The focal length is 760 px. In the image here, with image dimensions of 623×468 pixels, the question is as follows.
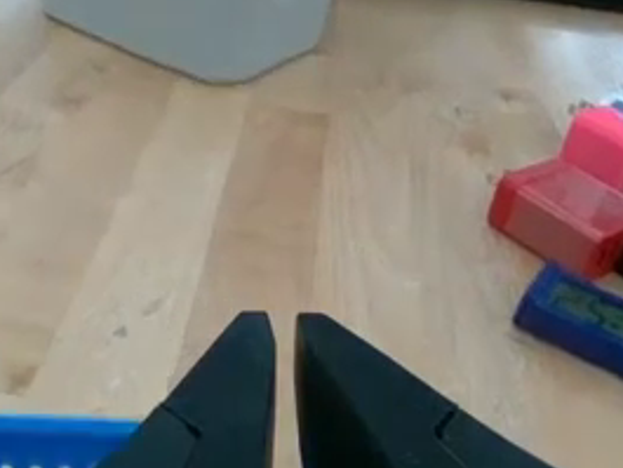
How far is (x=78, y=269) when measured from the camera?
318mm

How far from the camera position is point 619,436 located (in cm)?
29.5

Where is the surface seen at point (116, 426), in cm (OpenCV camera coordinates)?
(-4.9, 4.8, 18.8)

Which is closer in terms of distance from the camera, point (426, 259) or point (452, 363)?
point (452, 363)

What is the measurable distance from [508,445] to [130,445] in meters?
0.034

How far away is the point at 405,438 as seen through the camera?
2.81 inches

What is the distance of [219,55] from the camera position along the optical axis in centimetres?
46.7

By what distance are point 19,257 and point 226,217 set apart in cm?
9.9

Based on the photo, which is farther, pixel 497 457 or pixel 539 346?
pixel 539 346

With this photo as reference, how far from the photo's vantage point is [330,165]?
41.9 cm

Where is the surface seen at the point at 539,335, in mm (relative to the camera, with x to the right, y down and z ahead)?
(92, 41, 328)

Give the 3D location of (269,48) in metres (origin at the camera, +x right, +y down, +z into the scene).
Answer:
(-0.029, -0.121, 0.492)

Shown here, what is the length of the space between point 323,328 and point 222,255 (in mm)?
244

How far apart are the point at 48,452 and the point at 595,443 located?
0.198 meters

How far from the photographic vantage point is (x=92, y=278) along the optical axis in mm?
316

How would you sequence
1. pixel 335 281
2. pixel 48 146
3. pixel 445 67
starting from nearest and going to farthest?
pixel 335 281, pixel 48 146, pixel 445 67

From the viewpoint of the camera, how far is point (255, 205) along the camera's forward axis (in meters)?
0.377

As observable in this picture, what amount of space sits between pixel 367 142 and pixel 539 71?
0.196 metres

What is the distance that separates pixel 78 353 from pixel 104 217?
8.8cm

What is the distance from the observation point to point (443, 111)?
0.496m

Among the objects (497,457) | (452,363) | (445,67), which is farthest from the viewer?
(445,67)

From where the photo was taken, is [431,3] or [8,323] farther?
[431,3]

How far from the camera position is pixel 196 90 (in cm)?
47.0
